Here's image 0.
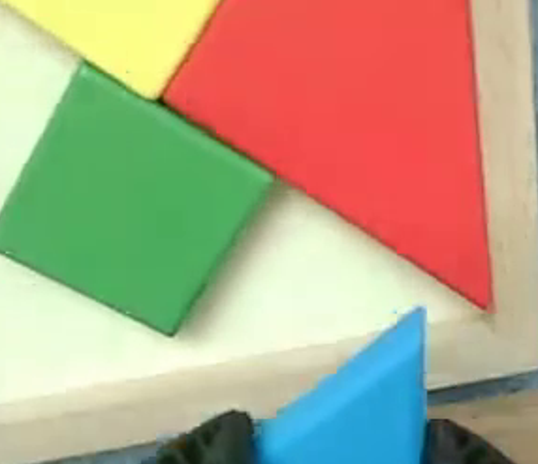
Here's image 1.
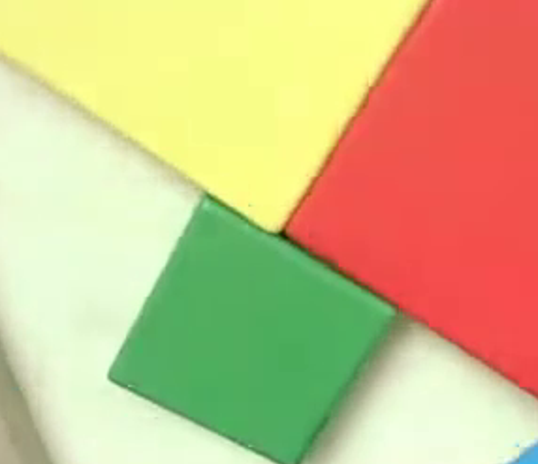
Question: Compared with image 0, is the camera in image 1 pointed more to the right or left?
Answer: left

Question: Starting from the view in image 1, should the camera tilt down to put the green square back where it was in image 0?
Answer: yes

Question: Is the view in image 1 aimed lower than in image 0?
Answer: no

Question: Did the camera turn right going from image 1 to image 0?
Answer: yes

